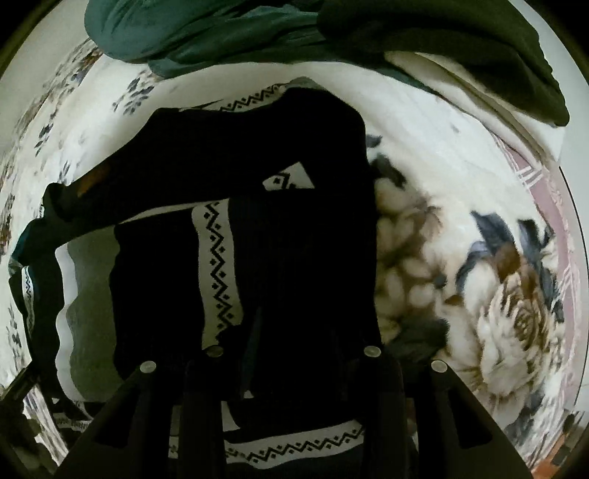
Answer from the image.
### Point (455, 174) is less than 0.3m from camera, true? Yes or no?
yes

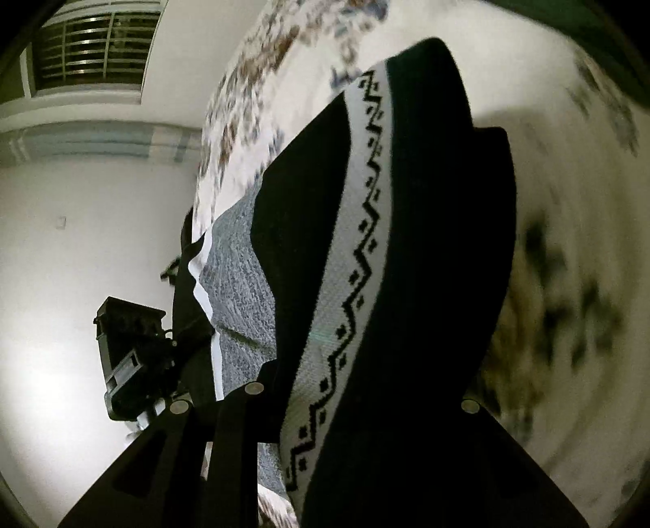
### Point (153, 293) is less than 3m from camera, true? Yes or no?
yes

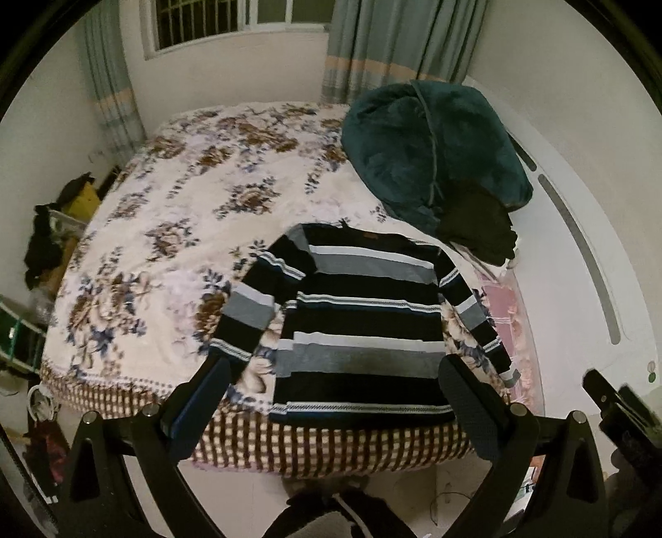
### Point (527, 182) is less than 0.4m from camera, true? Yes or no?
no

